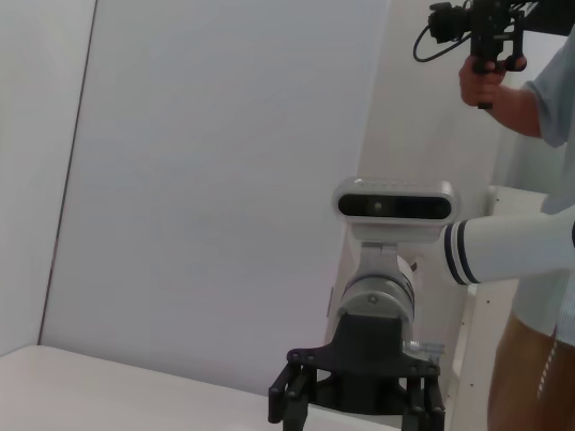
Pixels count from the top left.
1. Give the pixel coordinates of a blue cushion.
blue cushion not found
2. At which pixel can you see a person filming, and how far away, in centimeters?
(566,87), 102.5cm
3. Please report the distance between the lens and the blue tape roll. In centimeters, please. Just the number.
blue tape roll not visible
